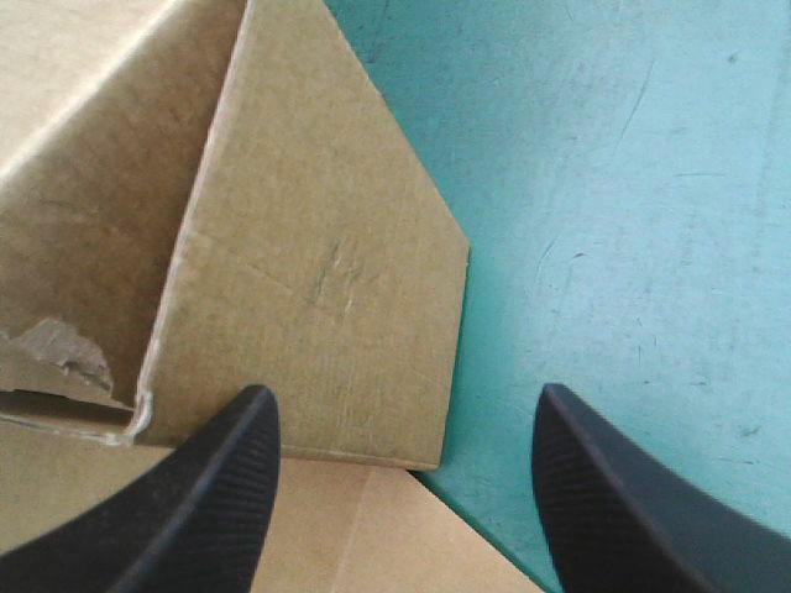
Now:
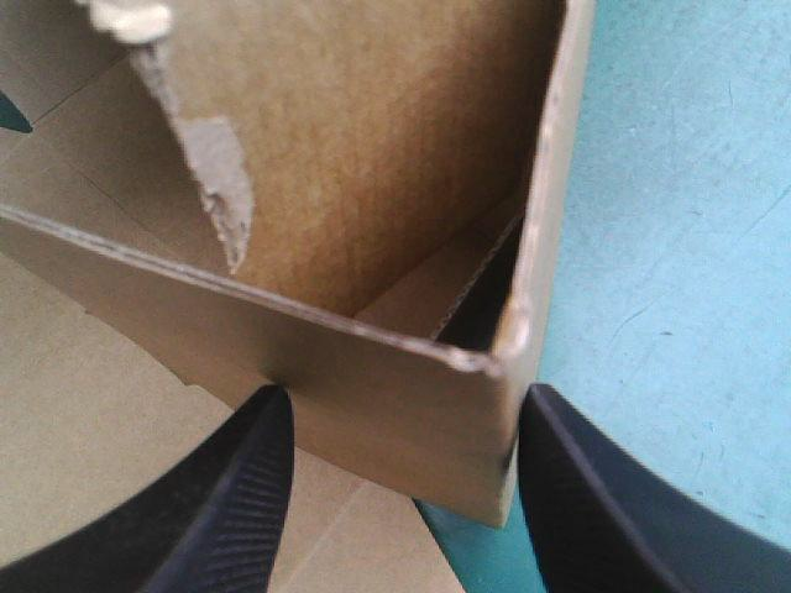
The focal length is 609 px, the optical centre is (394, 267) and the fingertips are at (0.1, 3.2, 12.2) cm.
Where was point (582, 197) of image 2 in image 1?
[473, 160]
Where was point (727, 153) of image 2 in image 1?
[583, 73]
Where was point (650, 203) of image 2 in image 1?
[531, 143]
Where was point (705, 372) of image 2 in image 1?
[620, 277]
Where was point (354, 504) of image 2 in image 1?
[367, 497]
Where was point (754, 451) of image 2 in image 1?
[681, 329]
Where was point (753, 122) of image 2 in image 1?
[597, 35]
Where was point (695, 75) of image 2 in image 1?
[534, 10]
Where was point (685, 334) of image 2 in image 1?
[594, 249]
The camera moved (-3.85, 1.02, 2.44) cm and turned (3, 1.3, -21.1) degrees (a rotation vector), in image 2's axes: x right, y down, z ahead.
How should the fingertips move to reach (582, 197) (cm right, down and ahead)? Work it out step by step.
Match in image 1: (473, 160)
Lens distortion: small
With the camera's turn undone = (473, 160) rotated by (-3, -1.3, 21.1) degrees = (486, 225)
Parallax in x = 486 − 582 = -96 px
Pixels from centre = 486 − 394 = 92 px
Depth = (focal length × move right − pixels from centre × move ahead) ÷ parallax = (609 × (-3.85) − 92 × 2.44) ÷ (-96) = (-2344.65 − 224.48) ÷ (-96) = -2569.13 ÷ (-96) = 26.8 cm
Right of the camera = (x − centre x) × depth ÷ focal length = (582 − 394) × 26.8 ÷ 609 = 8.3 cm
Down from the camera = (y − centre y) × depth ÷ focal length = (197 − 267) × 26.8 ÷ 609 = -3.1 cm
From the fingertips = (right, down, depth) − fingertips = (8.3, -3.1, 26.8) − (0.1, 3.2, 12.2) = (8.2, -6.3, 14.6) cm
Is that point where the fingertips would close? no
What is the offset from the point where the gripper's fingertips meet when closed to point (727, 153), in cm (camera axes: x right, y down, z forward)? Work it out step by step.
Match in image 1: (583, 73)
Lens distortion: small
With the camera's turn undone = (583, 73) rotated by (-3, -1.3, 21.1) degrees = (616, 185)
Parallax in x = 616 − 727 = -111 px
Pixels from centre = 616 − 394 = 222 px
Depth = (focal length × move right − pixels from centre × move ahead) ÷ parallax = (609 × (-3.85) − 222 × 2.44) ÷ (-111) = (-2344.65 − 541.68) ÷ (-111) = -2886.33 ÷ (-111) = 26.0 cm
Right of the camera ≈ 14.1 cm
Down from the camera ≈ -4.8 cm
From the fingertips = (right, down, depth) − fingertips = (14.1, -4.8, 26.0) − (0.1, 3.2, 12.2) = (14.0, -8.0, 13.8) cm
Is that point where the fingertips would close? no
